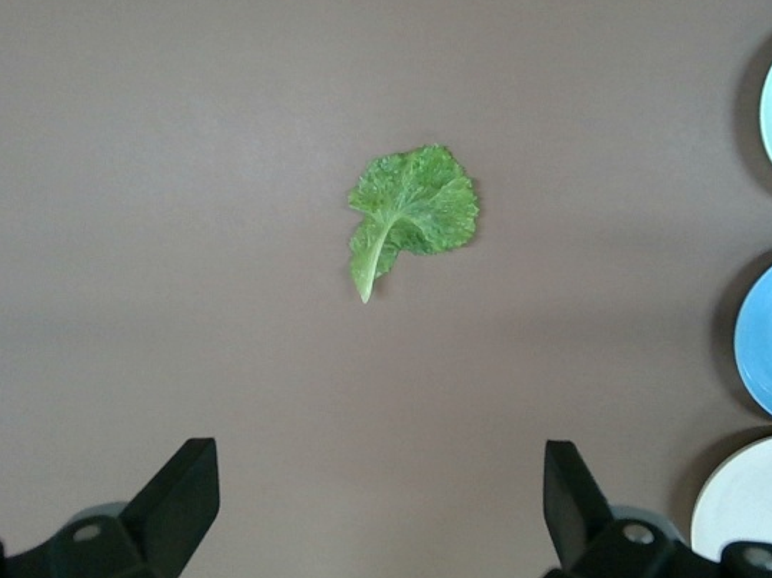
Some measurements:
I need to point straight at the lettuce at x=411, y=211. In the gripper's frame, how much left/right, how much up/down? Right: 0.006 meters, then up: 0.079 meters.
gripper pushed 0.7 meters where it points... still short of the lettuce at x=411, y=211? Nope.
